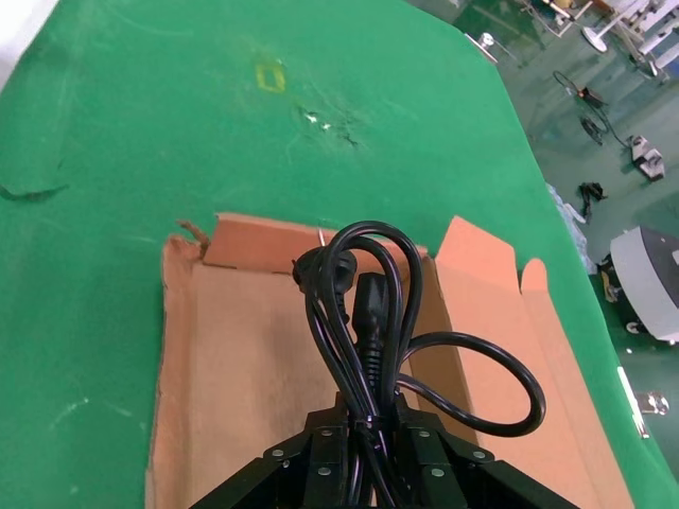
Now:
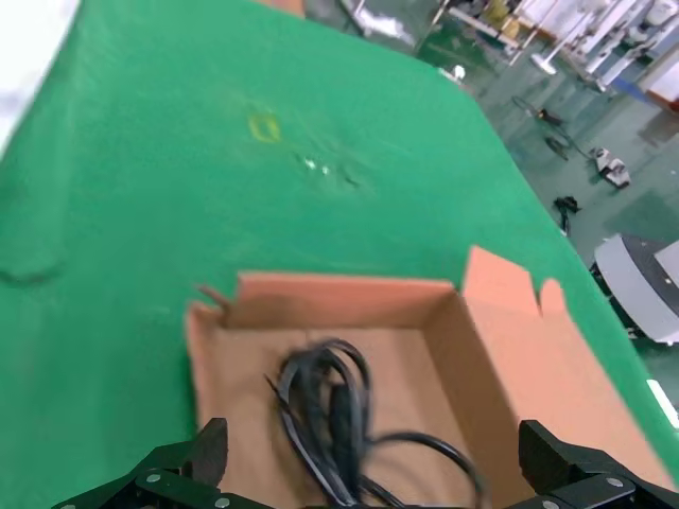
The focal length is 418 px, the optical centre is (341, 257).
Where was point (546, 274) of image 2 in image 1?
[534, 254]
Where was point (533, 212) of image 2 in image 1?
[535, 192]
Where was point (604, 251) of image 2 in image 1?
[620, 243]
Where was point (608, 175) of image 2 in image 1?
[642, 165]
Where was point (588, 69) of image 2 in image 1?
[642, 49]
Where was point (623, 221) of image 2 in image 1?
[648, 214]
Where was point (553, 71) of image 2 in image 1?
[604, 48]
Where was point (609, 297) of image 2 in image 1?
[617, 289]
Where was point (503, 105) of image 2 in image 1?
[544, 80]
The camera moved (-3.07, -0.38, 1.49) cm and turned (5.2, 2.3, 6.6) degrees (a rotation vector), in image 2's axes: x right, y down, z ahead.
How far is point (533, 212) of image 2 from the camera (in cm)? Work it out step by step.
Match in image 1: (535, 192)
Lens distortion: small
Corrected for the turn = (535, 192) rotated by (-5.2, -2.3, -6.6) degrees = (507, 211)
Parallax in x = 507 - 533 = -26 px
Pixels from centre = 507 - 341 = 166 px
Depth = (focal length × move right - pixels from centre × move ahead) / parallax = (418 × (-3.07) - 166 × 1.49) / (-26) = (-1283.26 - 247.34) / (-26) = -1530.6 / (-26) = 58.9 cm
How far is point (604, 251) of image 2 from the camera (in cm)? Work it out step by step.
Match in image 1: (620, 243)
Lens distortion: small
Corrected for the turn = (620, 243) rotated by (-5.2, -2.3, -6.6) degrees = (595, 251)
Parallax in x = 595 - 604 = -9 px, too small to triangulate
Depth ≈ 204.5 cm
